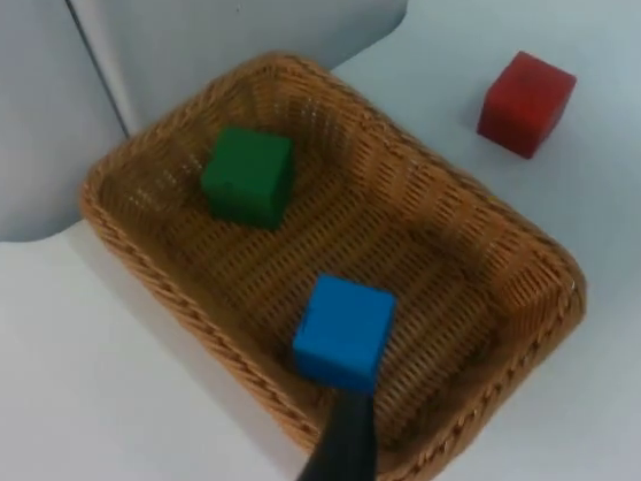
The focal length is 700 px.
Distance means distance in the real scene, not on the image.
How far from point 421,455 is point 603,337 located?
0.580 feet

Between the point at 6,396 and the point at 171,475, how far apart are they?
12.3 cm

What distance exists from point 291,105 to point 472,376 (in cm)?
23.9

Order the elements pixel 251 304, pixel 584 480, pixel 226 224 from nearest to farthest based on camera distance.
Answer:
pixel 584 480
pixel 251 304
pixel 226 224

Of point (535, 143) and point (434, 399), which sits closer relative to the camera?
point (434, 399)

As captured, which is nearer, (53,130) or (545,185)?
(53,130)

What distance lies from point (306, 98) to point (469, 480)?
0.28 metres

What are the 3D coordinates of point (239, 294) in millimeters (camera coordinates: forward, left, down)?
(482, 55, 36)

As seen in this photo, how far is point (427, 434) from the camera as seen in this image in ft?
1.32

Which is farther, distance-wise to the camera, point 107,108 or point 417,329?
point 107,108

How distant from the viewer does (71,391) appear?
1.525ft

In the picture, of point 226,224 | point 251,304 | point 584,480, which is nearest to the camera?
point 584,480

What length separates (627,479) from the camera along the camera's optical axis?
16.71 inches

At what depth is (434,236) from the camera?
1.603 feet

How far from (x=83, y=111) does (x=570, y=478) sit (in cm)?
39.9

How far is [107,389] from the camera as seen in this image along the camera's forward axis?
1.524ft

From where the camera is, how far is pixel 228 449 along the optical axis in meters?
0.44

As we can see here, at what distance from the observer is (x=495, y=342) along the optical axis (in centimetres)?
45.4

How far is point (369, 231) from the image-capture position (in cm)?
50.4

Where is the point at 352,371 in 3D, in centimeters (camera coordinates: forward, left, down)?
(40.6, -1.8, 7.5)

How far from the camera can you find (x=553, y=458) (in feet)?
1.42

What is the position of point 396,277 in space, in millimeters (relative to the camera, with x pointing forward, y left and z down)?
(485, -53, 26)

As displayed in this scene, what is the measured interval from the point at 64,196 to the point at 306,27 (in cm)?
23.4
